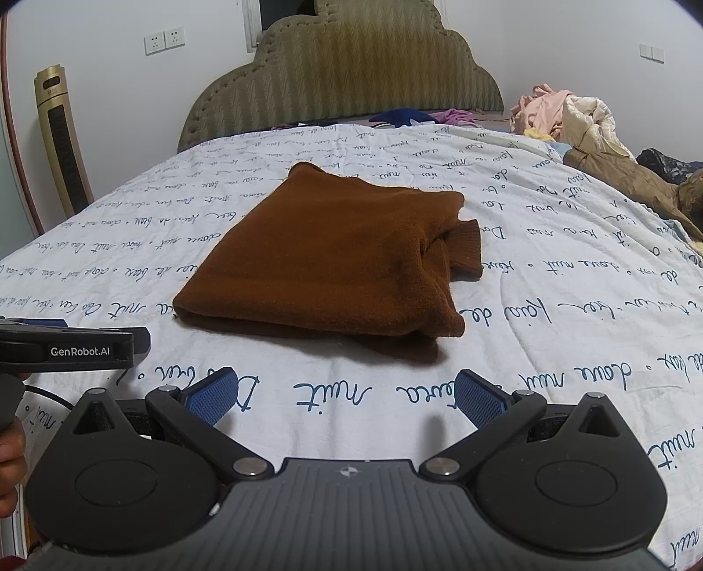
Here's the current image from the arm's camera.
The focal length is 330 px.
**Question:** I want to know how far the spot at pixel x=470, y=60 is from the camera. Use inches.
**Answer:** 63.7

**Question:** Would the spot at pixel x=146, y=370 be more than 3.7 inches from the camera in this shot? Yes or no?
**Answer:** yes

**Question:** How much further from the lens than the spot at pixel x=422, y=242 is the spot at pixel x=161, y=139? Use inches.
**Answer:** 35.2

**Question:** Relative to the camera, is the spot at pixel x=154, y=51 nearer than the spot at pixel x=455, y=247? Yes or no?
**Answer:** no

